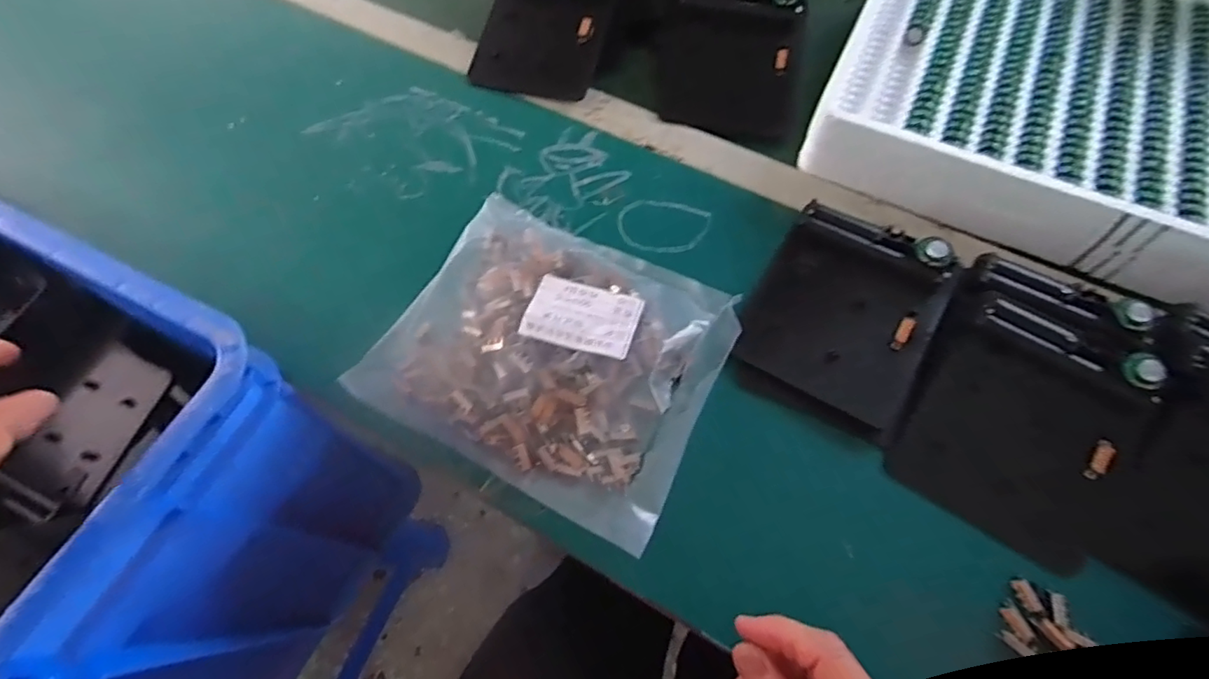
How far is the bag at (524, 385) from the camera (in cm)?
36.0
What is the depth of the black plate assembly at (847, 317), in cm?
36.6
